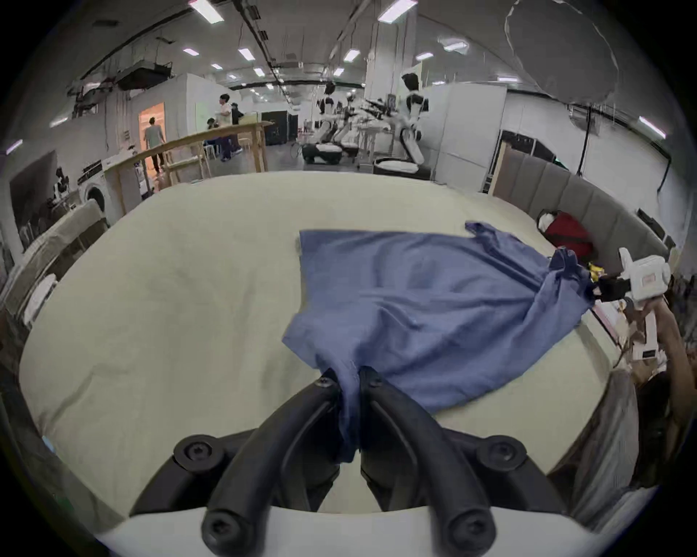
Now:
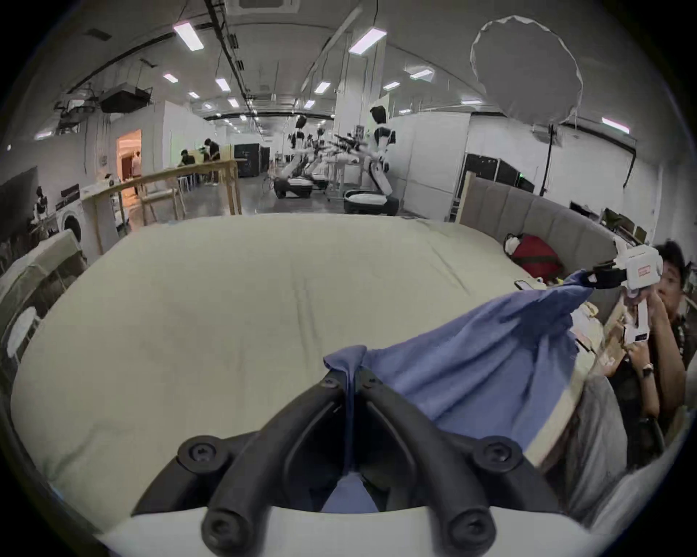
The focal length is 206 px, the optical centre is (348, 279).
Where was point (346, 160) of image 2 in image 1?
[377, 128]
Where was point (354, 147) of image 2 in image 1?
[385, 112]
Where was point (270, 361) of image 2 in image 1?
[276, 300]
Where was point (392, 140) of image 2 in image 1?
[425, 109]
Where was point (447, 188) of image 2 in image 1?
[481, 161]
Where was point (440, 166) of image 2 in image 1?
[474, 138]
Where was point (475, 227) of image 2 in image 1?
[508, 201]
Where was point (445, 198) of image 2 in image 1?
[478, 172]
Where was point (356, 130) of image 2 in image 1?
[388, 98]
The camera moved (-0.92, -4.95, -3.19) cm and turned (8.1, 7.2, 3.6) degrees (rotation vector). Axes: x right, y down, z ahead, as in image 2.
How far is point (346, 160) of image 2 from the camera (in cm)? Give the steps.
Match in image 1: (377, 128)
Lens distortion: too large to triangulate
Depth ~ 358.8 cm
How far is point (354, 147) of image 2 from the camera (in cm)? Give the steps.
Match in image 1: (385, 112)
Lens distortion: too large to triangulate
Depth ~ 204.0 cm
